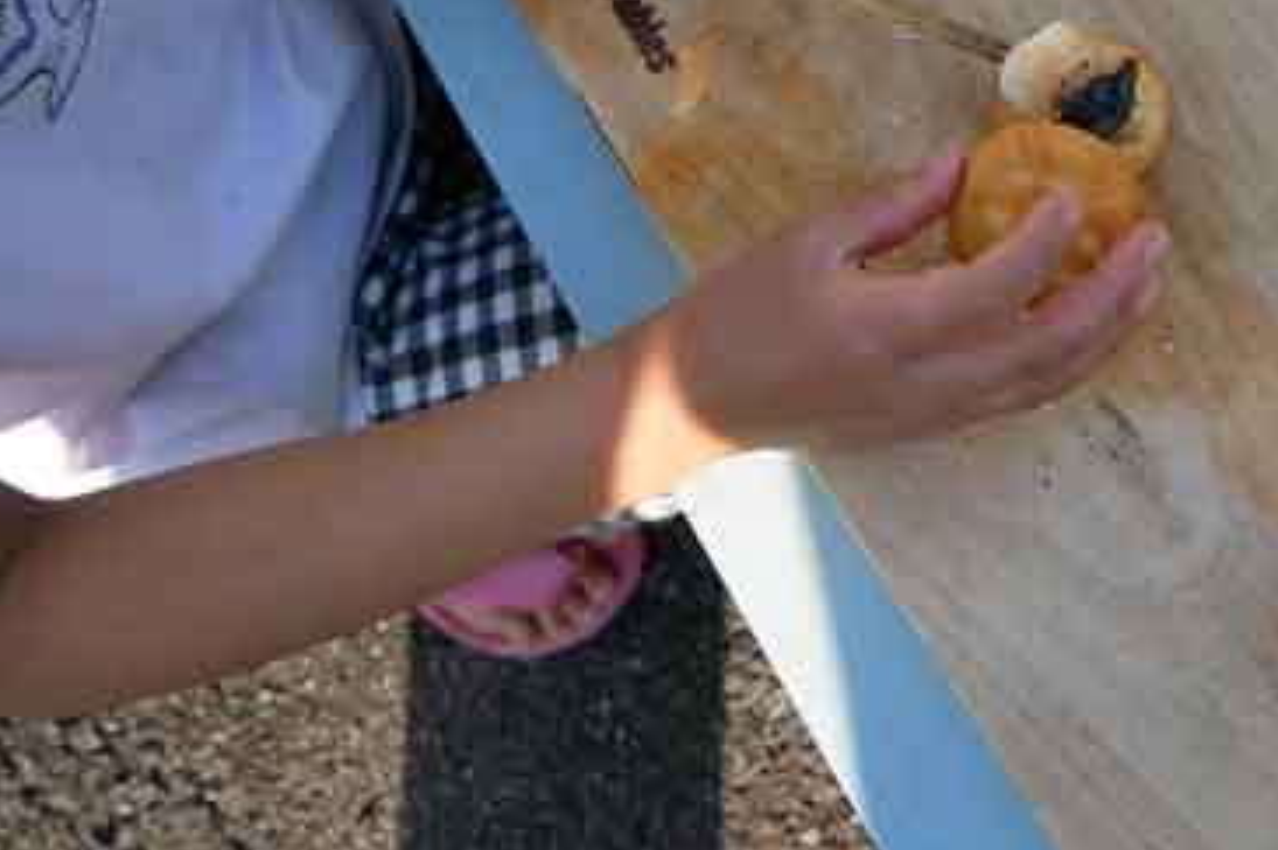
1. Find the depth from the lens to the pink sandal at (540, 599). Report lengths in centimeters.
86.4 centimeters
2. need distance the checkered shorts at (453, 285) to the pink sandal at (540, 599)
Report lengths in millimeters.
223 millimeters
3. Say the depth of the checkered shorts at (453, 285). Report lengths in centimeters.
68.2 centimeters
